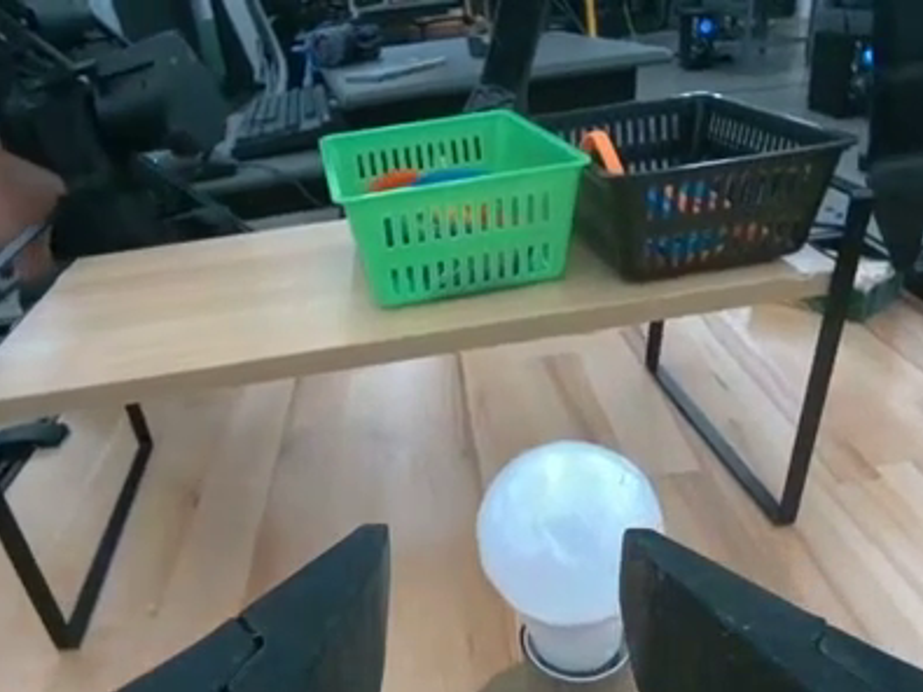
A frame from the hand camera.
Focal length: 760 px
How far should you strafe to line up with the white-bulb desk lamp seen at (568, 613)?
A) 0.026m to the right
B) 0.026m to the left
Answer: A
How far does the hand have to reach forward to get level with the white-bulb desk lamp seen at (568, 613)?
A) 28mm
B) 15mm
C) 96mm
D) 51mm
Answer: C
